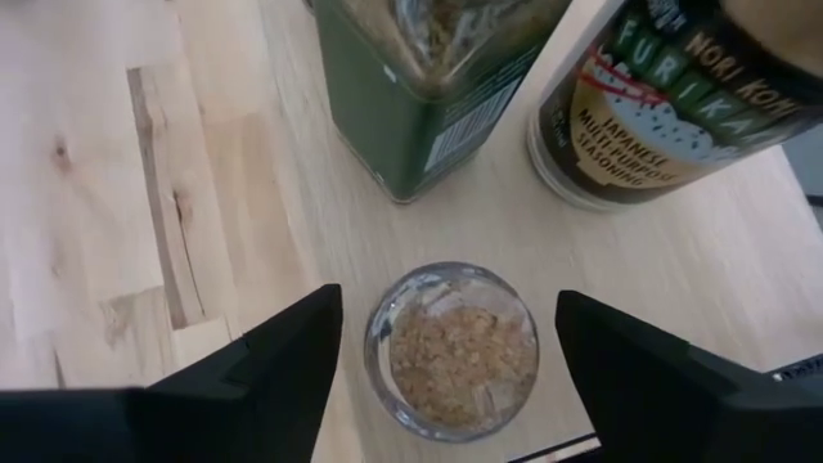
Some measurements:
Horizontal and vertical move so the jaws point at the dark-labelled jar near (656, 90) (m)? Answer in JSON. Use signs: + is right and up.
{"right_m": 0.045, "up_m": 0.053}

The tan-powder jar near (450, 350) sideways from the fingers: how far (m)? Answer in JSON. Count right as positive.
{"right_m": -0.003}

